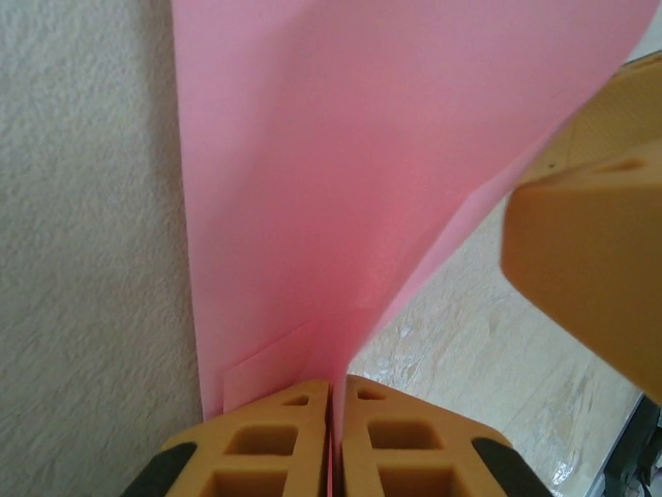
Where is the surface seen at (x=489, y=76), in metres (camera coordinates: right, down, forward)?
(0.046, -0.048, 0.113)

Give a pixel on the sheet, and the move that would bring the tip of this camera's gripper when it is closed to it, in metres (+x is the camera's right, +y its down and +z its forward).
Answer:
(352, 176), offset (0.005, -0.049, -0.009)

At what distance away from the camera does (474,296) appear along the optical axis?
0.130m

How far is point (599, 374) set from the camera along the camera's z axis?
233mm

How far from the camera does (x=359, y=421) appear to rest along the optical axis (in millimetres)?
70

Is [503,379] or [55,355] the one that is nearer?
[55,355]

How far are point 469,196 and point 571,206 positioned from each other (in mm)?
64

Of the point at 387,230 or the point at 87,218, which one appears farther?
the point at 387,230

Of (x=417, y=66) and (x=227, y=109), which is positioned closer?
(x=227, y=109)

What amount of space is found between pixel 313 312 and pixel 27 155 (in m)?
0.057

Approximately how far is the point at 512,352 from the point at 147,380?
0.446 ft

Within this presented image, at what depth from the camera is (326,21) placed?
74mm

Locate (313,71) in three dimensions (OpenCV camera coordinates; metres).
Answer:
(-0.002, -0.032, 0.075)

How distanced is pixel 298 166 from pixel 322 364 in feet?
0.147

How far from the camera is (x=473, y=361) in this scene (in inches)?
5.46

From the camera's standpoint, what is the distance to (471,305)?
0.130 m

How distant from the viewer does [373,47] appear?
0.269ft

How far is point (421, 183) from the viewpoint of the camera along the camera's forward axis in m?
0.101
